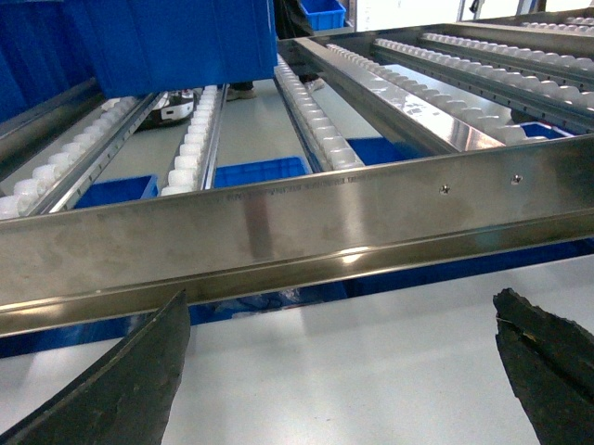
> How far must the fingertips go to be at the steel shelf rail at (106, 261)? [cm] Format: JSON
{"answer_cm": 21.1}
